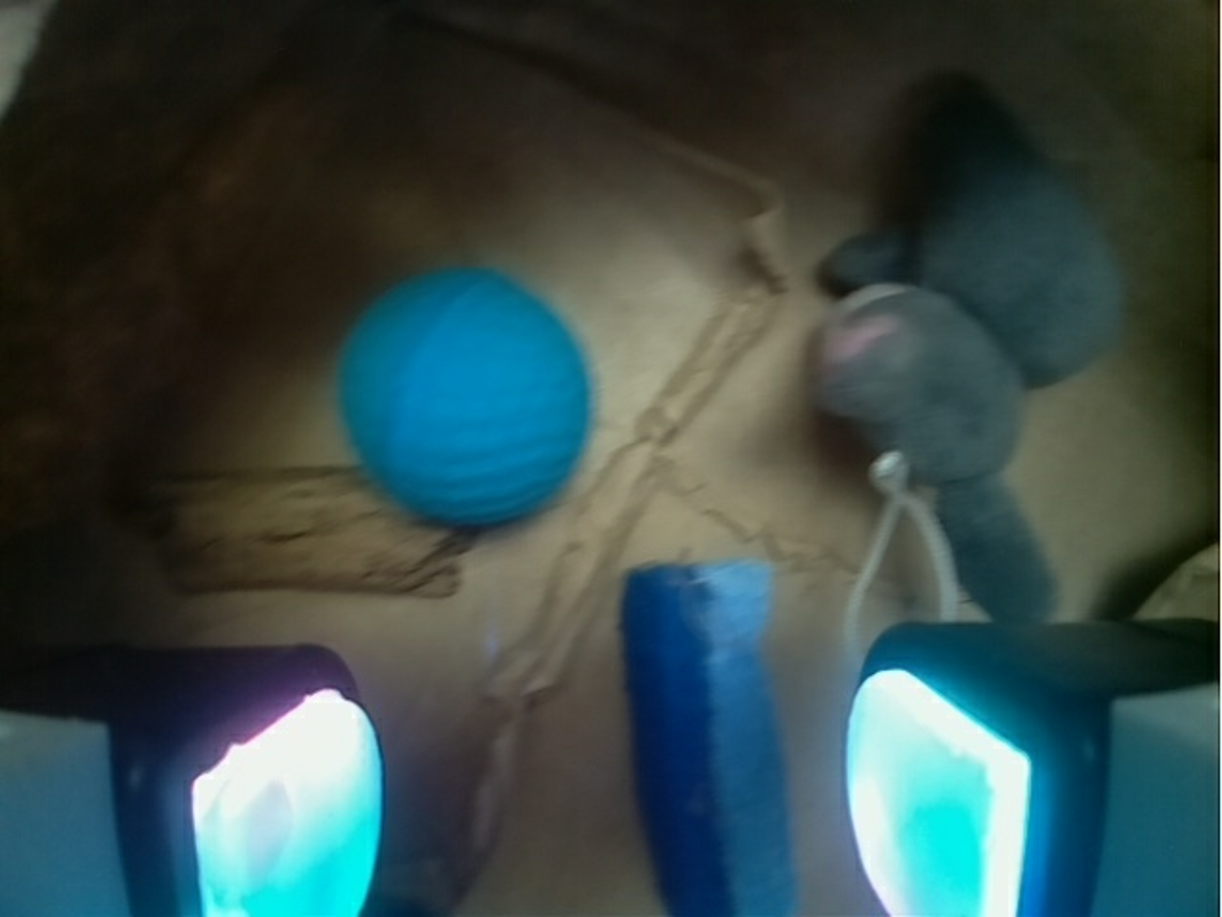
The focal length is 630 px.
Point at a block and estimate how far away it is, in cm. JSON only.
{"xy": [709, 736], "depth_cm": 11.2}
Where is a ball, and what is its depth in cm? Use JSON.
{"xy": [466, 396], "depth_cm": 10.9}
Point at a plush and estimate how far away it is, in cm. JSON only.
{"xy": [967, 363], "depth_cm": 11.4}
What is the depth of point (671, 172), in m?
0.14
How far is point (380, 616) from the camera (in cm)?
12.9
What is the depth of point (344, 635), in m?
0.13
